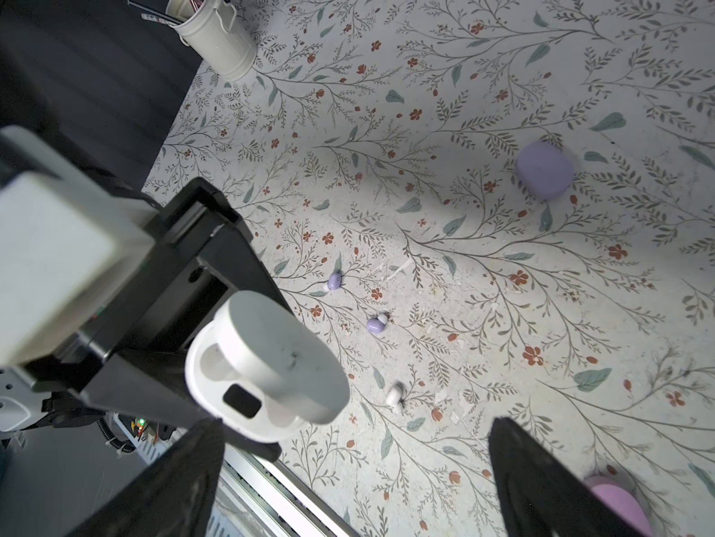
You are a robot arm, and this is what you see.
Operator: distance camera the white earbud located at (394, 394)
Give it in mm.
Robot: 338 mm from the camera.
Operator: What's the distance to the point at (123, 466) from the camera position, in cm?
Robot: About 49.2 cm from the camera.
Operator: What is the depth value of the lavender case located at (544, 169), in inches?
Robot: Somewhere near 12.2 in.
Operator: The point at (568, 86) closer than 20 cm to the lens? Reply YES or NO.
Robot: NO
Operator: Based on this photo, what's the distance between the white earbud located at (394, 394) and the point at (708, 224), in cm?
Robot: My estimate is 33.5 cm.
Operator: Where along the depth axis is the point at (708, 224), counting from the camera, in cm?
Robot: Maybe 27.4 cm.
